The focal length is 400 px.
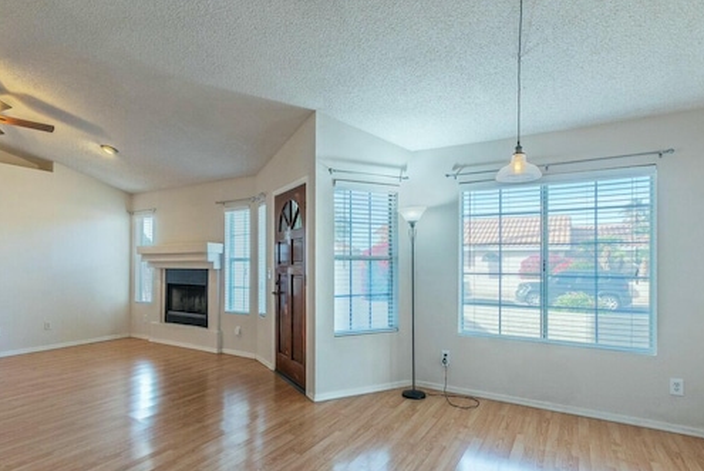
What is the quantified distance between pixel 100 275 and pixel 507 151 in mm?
6576

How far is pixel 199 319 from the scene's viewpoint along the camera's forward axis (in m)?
6.14

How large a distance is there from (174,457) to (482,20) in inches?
136

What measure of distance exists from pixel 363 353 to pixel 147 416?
2.07m

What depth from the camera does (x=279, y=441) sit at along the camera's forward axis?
9.49ft

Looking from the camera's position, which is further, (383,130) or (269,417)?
(383,130)

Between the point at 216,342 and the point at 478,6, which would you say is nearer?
the point at 478,6

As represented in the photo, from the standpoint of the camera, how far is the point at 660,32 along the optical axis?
2602 mm

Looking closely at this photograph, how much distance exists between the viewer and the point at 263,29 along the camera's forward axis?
2.77 m

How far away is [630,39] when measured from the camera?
8.77ft

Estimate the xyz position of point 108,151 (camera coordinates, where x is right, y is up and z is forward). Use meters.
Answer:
(-3.36, 1.15, 5.36)

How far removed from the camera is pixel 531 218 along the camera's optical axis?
3941 millimetres

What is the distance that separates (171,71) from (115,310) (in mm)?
5153

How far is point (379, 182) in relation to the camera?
430cm

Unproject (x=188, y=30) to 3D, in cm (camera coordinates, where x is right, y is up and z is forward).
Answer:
(-117, 145, 284)

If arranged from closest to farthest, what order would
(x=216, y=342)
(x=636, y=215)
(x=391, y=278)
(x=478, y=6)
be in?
(x=478, y=6) < (x=636, y=215) < (x=391, y=278) < (x=216, y=342)

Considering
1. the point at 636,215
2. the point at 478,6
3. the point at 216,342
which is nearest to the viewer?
the point at 478,6

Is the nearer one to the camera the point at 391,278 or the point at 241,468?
the point at 241,468

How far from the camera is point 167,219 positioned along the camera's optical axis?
670cm

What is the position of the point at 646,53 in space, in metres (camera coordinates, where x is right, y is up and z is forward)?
(1.91, 1.18, 2.80)

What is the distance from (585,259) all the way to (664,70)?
154 centimetres

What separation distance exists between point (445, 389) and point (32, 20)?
481 centimetres

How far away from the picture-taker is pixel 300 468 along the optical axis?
2.51 metres
